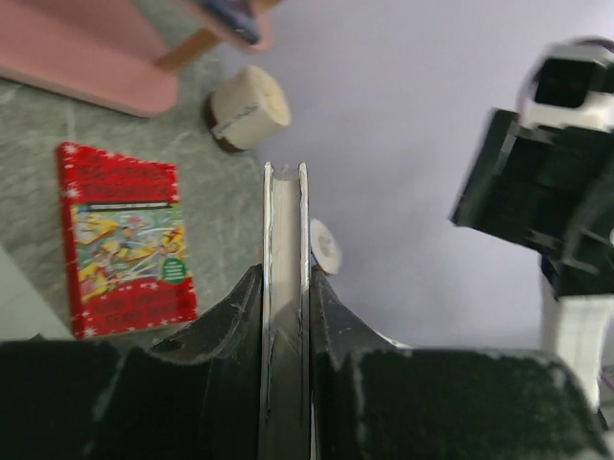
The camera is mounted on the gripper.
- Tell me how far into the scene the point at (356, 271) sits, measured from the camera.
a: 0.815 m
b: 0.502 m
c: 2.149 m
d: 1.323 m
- a
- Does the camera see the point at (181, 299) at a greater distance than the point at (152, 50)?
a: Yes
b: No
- b
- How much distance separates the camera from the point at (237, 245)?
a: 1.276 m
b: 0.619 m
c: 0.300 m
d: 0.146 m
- b
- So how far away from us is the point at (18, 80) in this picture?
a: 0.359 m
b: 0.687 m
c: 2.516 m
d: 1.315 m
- a
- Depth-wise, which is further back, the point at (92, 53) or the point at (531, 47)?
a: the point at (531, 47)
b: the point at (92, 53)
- a
